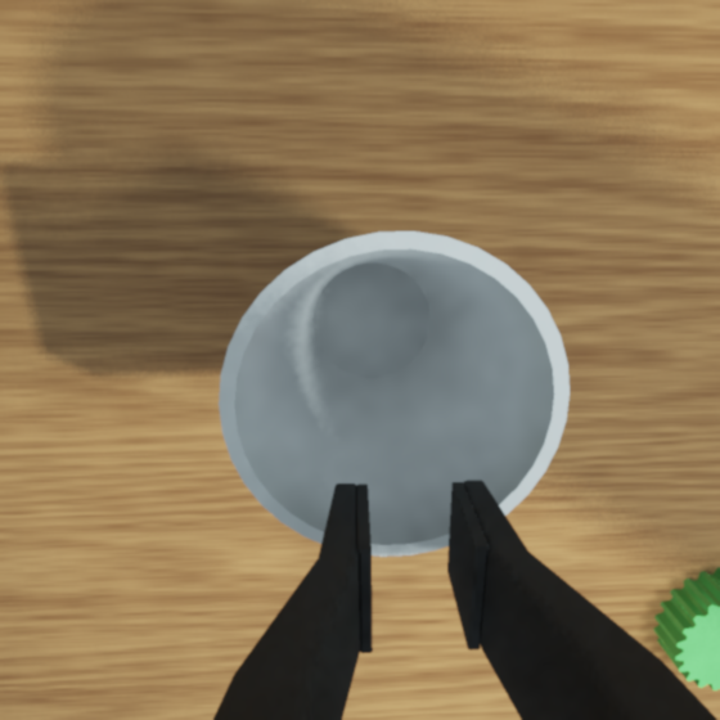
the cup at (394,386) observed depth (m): 0.16
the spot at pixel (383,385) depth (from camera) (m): 0.17
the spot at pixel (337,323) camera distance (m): 0.16
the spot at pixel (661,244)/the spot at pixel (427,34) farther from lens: spot at pixel (661,244)
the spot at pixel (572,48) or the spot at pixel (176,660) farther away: spot at pixel (176,660)
